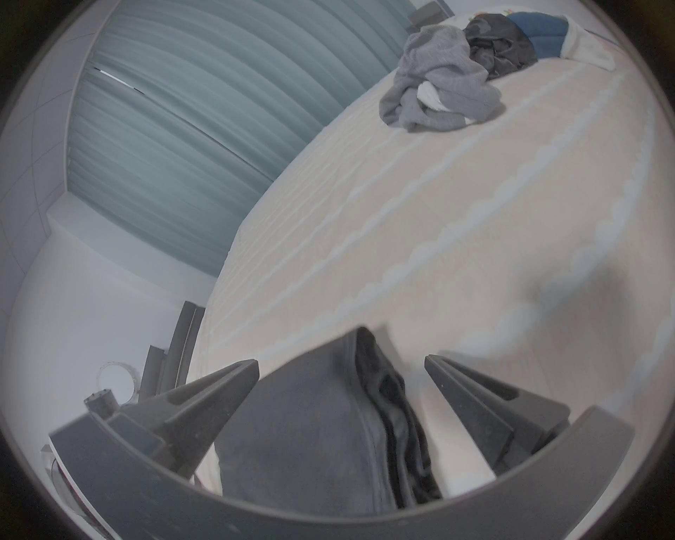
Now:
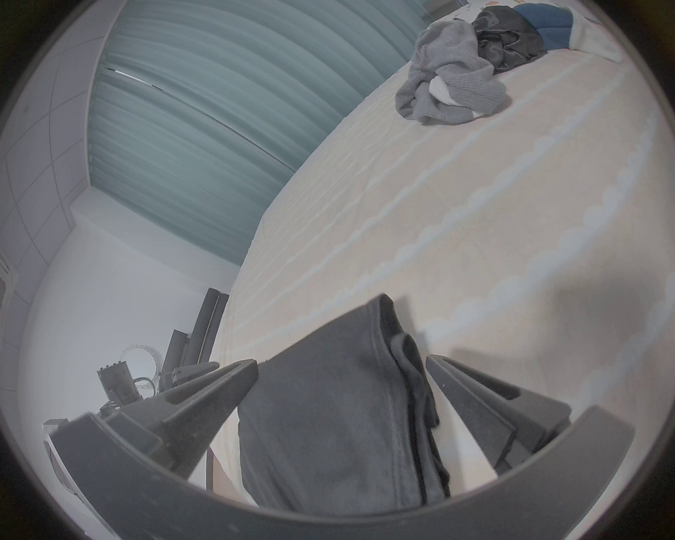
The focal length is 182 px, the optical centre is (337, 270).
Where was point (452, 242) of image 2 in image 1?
[451, 262]
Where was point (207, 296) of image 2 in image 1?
[183, 310]
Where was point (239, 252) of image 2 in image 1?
[216, 263]
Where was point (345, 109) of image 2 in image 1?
[326, 119]
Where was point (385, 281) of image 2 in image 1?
[372, 307]
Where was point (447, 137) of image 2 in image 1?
[436, 145]
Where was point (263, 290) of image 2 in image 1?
[238, 308]
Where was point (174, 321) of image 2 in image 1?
[150, 337]
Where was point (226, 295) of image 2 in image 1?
[202, 309]
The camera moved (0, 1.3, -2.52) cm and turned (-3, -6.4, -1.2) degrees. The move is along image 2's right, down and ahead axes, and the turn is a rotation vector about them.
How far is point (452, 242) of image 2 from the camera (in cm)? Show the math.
Same point in image 1: (451, 262)
Lens distortion: too large to triangulate
Depth by eye ≈ 13.1 cm
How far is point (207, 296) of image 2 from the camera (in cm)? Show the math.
Same point in image 1: (183, 310)
Lens distortion: too large to triangulate
Depth by eye ≈ 196.8 cm
